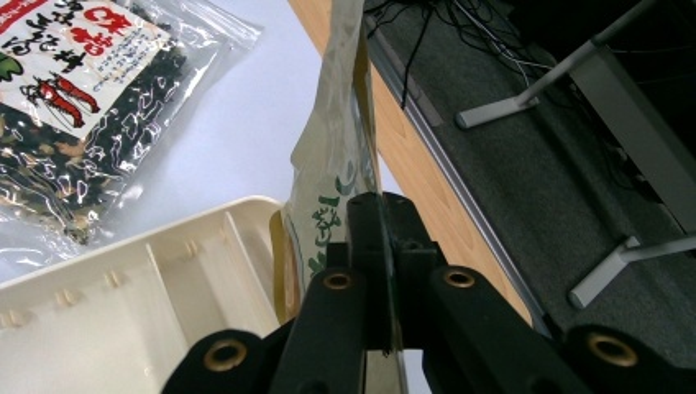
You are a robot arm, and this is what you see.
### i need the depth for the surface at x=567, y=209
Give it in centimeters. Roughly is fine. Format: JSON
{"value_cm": 147}

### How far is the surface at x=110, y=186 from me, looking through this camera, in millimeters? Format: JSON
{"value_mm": 245}

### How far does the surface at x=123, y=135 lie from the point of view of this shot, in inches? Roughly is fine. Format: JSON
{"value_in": 10}

